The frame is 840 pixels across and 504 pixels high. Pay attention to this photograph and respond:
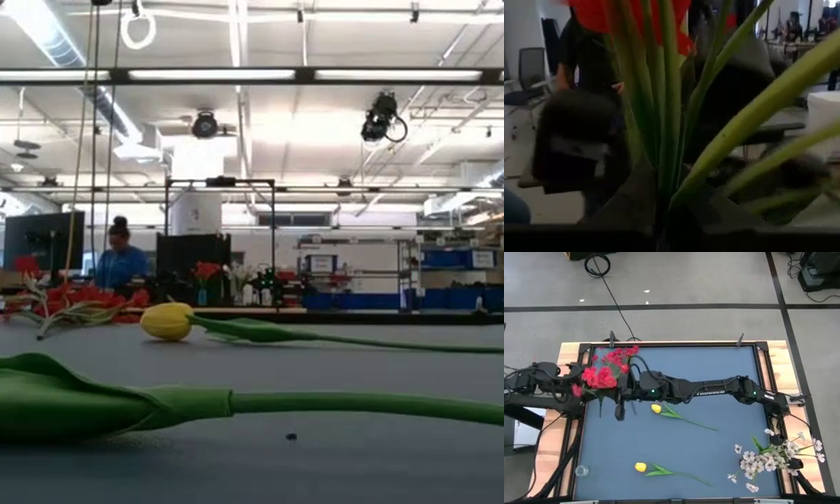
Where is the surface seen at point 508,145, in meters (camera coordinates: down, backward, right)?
(0.216, -2.859, -1.828)

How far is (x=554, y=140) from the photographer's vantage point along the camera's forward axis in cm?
15.2

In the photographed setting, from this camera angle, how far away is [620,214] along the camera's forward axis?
62mm

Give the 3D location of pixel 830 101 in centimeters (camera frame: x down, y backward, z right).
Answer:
(-20.8, -253.6, 132.4)

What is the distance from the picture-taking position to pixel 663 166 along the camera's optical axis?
93 millimetres

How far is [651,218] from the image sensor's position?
0.207 ft

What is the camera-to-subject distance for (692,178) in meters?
0.08

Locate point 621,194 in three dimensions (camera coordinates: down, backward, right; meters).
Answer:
(0.018, -0.072, -0.013)

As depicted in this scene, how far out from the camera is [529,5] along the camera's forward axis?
4.55m

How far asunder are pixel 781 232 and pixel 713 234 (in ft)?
0.07

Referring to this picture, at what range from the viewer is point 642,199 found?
70 mm

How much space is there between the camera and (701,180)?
0.08 m

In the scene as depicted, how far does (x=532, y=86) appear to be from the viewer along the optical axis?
3.19m
